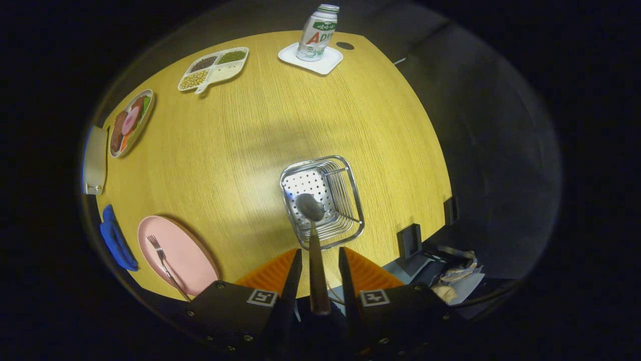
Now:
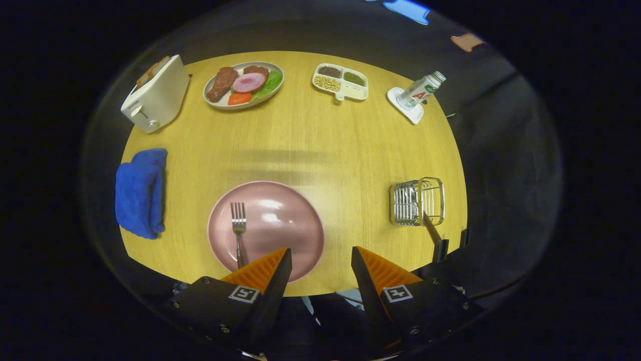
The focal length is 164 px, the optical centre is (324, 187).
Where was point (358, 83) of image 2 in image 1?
[236, 59]
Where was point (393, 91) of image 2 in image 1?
[291, 47]
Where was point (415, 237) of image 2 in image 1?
hidden
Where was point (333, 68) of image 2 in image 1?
[209, 58]
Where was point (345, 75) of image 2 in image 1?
[222, 58]
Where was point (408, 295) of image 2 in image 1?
on the gripper
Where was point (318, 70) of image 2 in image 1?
[190, 69]
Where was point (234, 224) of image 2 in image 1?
[158, 253]
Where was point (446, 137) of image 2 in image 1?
[389, 81]
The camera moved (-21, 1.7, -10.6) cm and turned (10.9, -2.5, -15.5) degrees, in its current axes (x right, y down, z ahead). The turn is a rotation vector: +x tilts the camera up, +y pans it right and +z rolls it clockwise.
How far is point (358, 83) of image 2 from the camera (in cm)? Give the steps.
Match in image 1: (236, 59)
Lens distortion: too large to triangulate
Depth ≈ 40.2 cm
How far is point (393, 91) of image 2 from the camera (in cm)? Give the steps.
Match in image 1: (291, 47)
Lens distortion: too large to triangulate
Depth ≈ 44.8 cm
